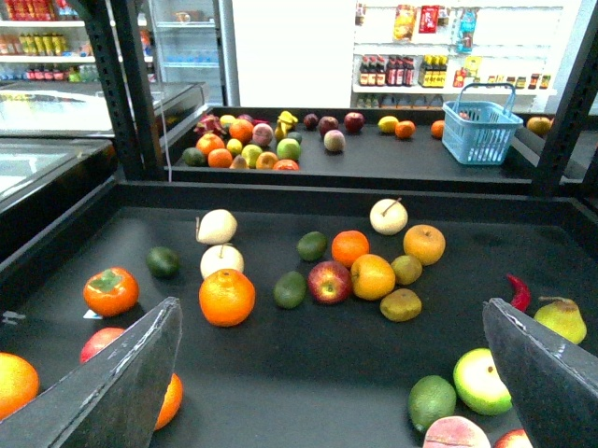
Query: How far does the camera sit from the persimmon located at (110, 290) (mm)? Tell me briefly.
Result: It's 648 mm away.
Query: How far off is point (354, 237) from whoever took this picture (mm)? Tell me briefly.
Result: Around 805 mm.
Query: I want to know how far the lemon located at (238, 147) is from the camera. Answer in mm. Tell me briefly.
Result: 1541 mm.
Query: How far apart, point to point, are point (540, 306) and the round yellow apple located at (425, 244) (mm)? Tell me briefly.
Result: approx 246 mm
